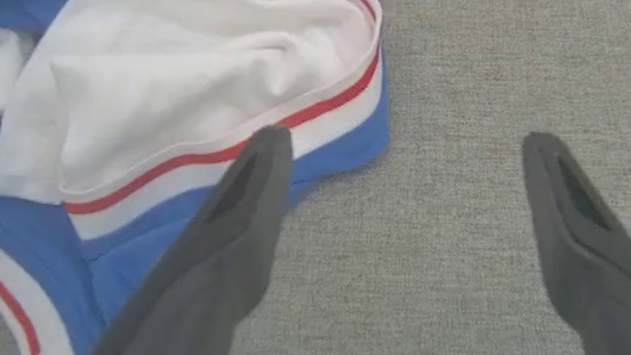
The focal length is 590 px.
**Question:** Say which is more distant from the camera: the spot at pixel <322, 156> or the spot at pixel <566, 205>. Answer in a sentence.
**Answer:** I'd go with the spot at pixel <322, 156>.

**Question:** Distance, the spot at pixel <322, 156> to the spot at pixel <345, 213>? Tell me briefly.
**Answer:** About 2.1 cm.

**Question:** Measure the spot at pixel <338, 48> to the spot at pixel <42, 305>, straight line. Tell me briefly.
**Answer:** roughly 11.7 cm

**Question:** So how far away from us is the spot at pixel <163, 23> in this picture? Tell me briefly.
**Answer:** Looks like 16.5 cm.

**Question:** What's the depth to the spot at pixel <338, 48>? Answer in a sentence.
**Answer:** That's 17.6 cm.

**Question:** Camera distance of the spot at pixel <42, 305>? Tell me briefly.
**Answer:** Approximately 19.1 cm.

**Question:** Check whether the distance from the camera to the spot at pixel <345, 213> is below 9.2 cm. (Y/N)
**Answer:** N.

